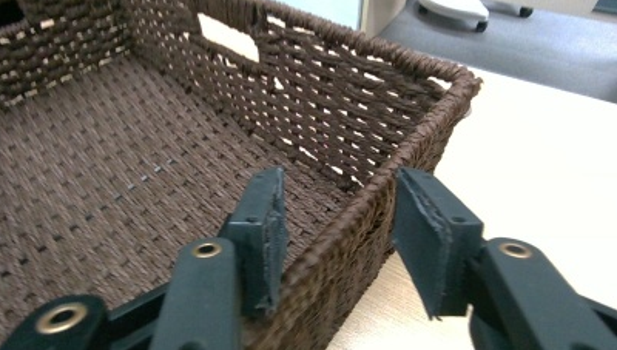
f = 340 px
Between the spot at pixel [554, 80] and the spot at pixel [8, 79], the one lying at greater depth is the spot at pixel [554, 80].
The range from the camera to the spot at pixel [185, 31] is 30 centimetres.
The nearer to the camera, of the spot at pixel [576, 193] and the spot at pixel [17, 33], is the spot at pixel [576, 193].
